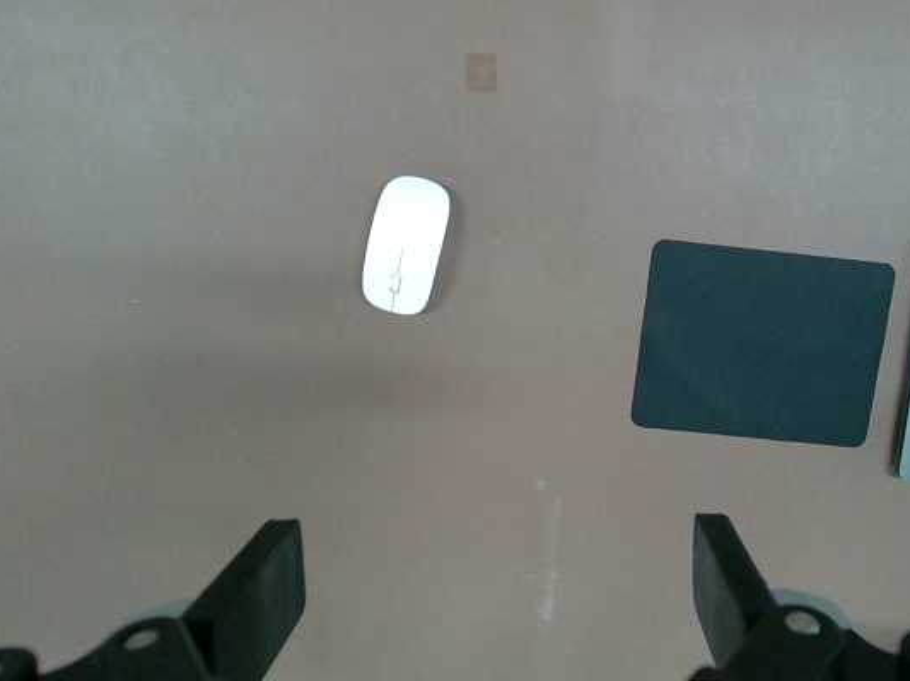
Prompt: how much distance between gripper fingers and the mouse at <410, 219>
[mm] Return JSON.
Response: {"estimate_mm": 393}

